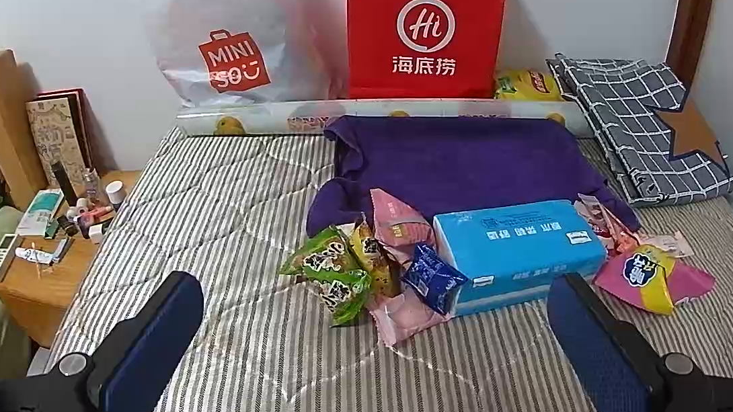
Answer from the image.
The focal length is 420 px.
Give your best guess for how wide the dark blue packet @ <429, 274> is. 4.6 cm
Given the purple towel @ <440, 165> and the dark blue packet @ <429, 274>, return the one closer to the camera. the dark blue packet
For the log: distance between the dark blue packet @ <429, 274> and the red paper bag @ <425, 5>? 38.6 cm
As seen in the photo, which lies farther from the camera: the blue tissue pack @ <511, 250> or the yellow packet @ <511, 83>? the yellow packet
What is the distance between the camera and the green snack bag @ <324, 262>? 32.2 cm
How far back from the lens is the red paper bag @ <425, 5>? 55.6 cm
